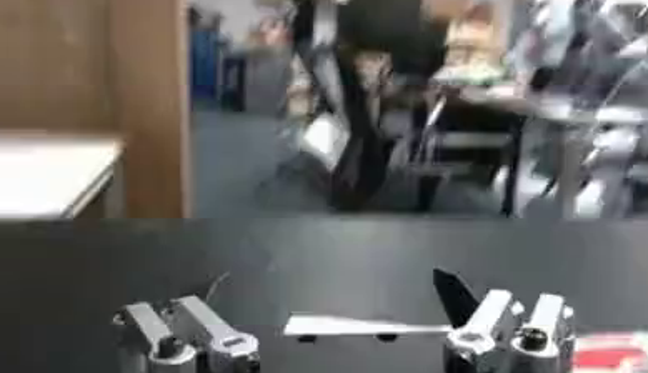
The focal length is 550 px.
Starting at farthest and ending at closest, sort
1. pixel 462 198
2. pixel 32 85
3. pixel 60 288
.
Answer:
pixel 462 198 > pixel 32 85 > pixel 60 288

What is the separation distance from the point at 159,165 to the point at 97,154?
168 millimetres

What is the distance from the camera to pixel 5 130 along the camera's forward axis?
119.3 cm

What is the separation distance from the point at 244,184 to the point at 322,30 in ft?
3.883

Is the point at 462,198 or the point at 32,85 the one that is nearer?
the point at 32,85

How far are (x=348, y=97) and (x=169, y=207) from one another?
0.838 m

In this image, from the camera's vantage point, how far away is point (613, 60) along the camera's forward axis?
197.4 cm

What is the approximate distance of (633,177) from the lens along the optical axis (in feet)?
10.837

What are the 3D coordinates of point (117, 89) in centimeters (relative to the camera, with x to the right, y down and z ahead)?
(-50.8, -24.0, 132.5)

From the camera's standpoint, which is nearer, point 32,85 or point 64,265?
point 64,265

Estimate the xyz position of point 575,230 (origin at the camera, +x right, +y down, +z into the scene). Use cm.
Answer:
(30.7, 5.3, 68.2)

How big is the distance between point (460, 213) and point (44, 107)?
1245 millimetres

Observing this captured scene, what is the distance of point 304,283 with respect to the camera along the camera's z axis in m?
0.517

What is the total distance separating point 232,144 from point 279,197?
1.501 meters

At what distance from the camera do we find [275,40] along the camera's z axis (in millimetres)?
6529

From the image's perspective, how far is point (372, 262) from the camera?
1.866ft

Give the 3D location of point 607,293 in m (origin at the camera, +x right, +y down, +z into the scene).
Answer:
(0.263, 0.099, 0.523)

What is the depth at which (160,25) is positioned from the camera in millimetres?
1063

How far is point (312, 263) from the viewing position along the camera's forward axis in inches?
21.95

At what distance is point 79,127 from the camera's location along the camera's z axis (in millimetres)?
1376

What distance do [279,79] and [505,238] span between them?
6.215m

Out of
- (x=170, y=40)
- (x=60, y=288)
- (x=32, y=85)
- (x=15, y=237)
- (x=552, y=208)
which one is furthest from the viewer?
(x=552, y=208)

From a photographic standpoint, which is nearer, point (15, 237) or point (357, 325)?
point (357, 325)
